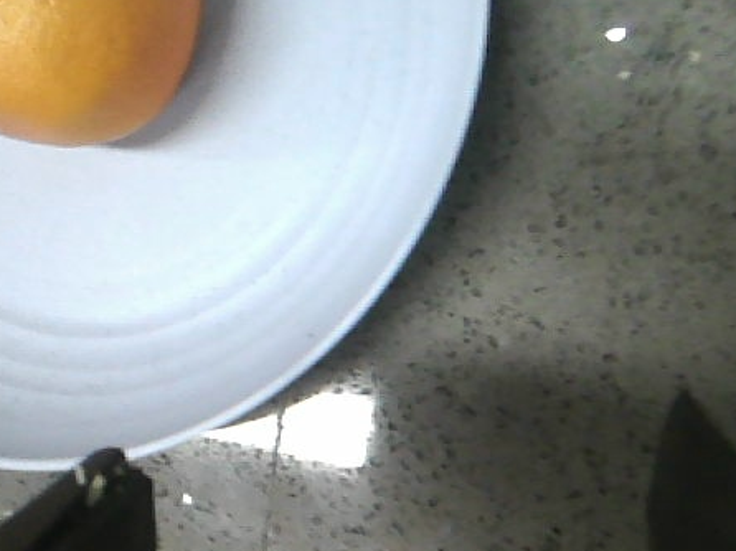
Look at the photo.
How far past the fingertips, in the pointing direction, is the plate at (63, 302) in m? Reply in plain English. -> About 0.113 meters along the axis.
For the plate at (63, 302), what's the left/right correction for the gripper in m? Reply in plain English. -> It comes to 0.092 meters left.
